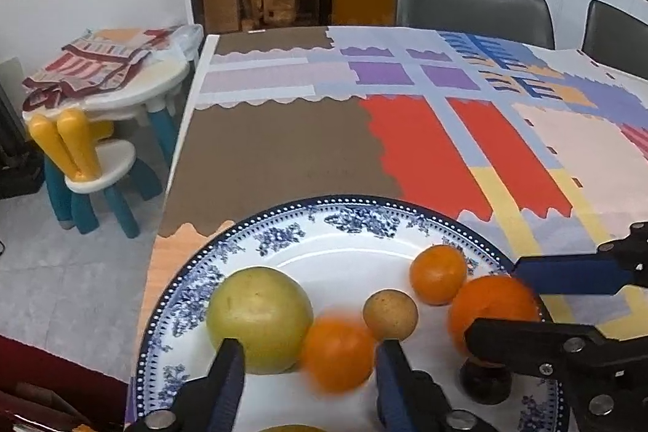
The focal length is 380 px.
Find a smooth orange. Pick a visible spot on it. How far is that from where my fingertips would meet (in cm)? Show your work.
Where the fingertips would meet: pixel (309, 352), depth ≈ 13.1 cm
Smooth orange: pixel (336, 350), depth ≈ 15.1 cm
Forward = object depth − fingertip depth = 15.1 − 13.1 = 2.0 cm
Right of the fingertips ≈ 1.1 cm
Down from the fingertips ≈ 0.5 cm
Total distance = √(forward² + right² + down²) = √(2.0² + 1.1² + 0.5²) = 2.3 cm
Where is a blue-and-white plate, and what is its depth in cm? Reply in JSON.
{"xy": [346, 247], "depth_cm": 22.0}
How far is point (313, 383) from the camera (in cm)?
15.8
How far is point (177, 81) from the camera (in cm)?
95.9
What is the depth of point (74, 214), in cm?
114.9
